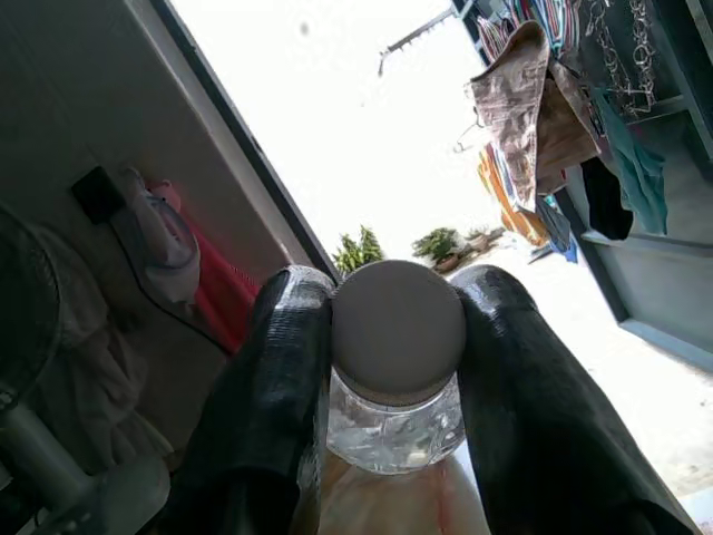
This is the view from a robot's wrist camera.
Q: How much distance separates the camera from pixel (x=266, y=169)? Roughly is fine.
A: About 87 cm.
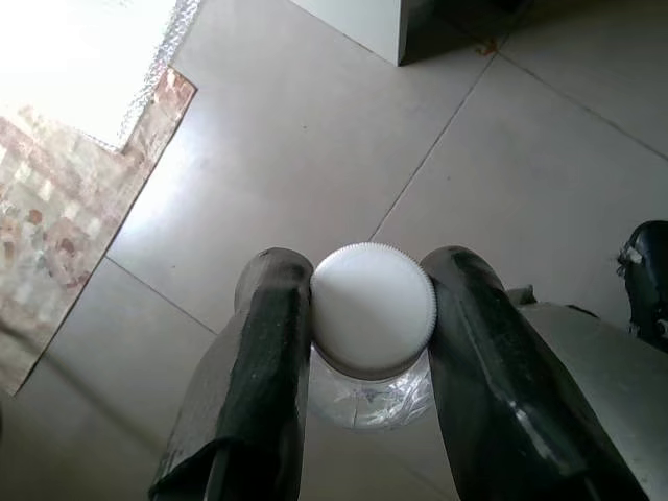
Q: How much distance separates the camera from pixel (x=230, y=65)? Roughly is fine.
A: About 63 cm.
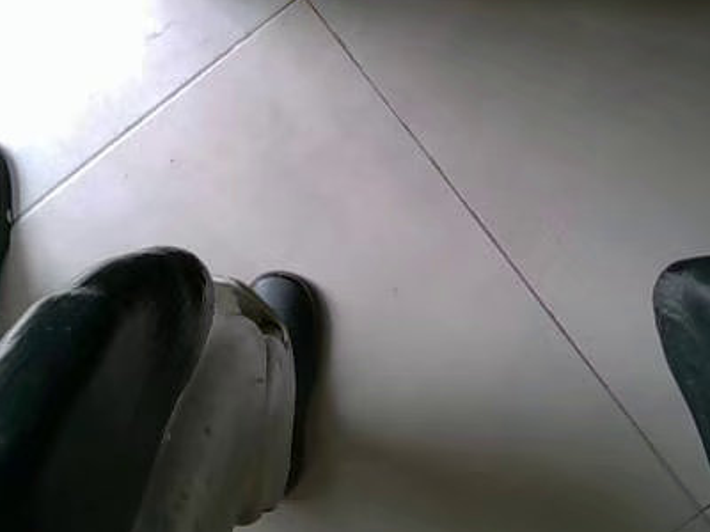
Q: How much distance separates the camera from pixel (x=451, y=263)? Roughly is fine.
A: About 63 cm.
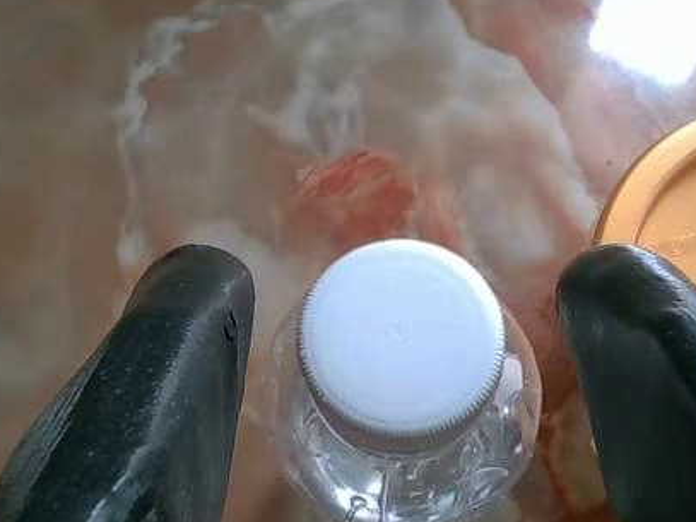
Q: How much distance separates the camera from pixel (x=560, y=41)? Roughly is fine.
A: About 27 cm.
